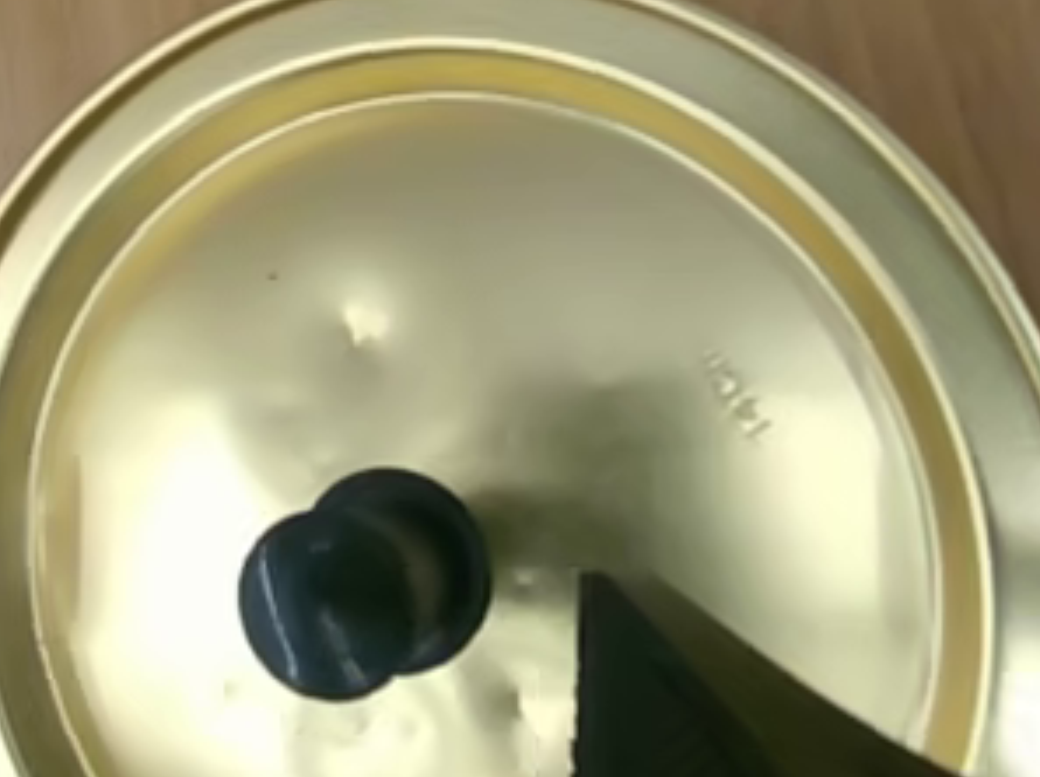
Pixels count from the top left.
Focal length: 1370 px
Which has less clearance from the photo's top edge, the lid or the black knob?
Options: the black knob | the lid
the lid
Cropping in from just one edge, from which edge, top or bottom, would the lid survive longer than the black knob?
Options: bottom | top
bottom
